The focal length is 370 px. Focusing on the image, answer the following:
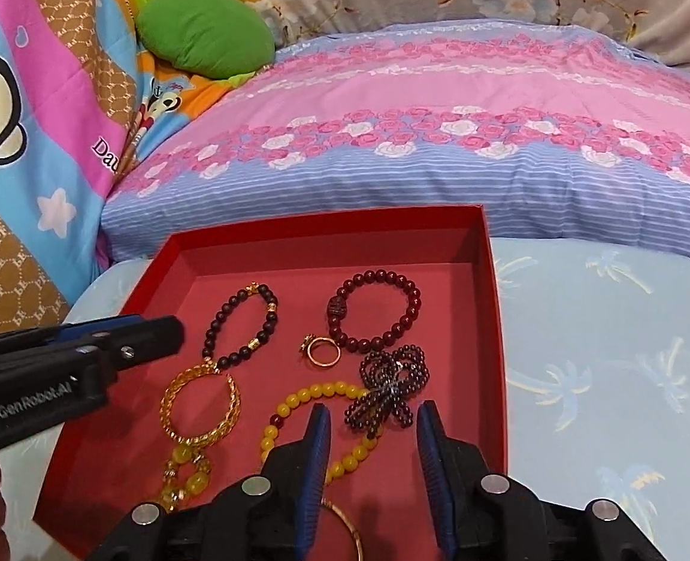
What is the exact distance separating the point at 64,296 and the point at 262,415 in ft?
1.092

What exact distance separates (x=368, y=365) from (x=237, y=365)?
0.087 metres

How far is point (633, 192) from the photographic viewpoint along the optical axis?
9.15 inches

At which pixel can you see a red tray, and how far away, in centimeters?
[496, 340], 14.8 centimeters

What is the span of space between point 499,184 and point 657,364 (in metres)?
0.179

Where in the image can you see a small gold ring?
[323, 352]

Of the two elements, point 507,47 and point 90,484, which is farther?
point 507,47

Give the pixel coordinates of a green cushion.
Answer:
[206,32]

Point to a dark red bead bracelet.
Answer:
(376, 311)

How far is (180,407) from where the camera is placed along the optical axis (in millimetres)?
217

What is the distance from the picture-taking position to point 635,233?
0.237 metres

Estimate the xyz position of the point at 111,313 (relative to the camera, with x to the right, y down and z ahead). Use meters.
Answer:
(-0.232, 0.025, 0.315)

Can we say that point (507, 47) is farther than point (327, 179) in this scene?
Yes

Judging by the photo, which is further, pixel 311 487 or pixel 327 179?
pixel 327 179

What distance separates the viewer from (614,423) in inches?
5.65

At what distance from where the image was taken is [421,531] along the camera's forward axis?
0.445 ft

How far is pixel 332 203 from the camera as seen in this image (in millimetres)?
323

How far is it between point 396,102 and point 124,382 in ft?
1.348

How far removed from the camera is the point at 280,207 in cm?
33.7

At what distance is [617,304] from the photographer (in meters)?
0.194

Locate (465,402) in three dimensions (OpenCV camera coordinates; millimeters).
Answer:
(62, 62, 177)

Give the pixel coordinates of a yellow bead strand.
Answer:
[308,394]

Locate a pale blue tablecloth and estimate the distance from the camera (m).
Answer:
[639,400], 0.147 m
